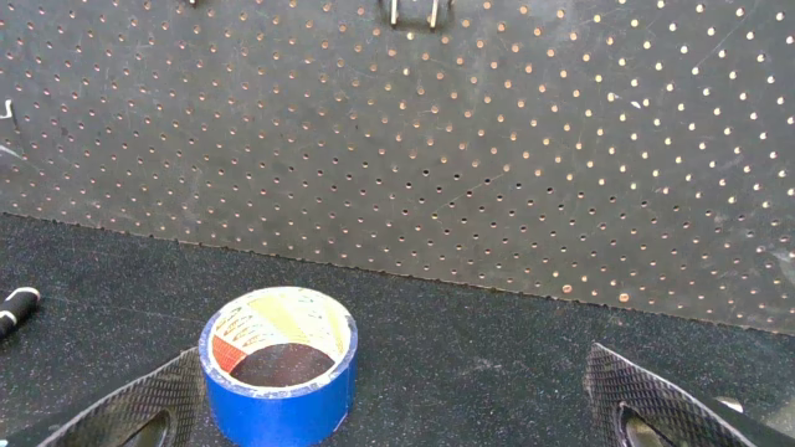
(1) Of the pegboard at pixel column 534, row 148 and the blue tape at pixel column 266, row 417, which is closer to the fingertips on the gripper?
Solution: blue tape
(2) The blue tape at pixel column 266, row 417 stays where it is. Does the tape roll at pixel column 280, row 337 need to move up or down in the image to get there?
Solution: down
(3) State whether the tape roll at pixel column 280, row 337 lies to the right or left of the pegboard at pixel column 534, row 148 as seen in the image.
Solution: left
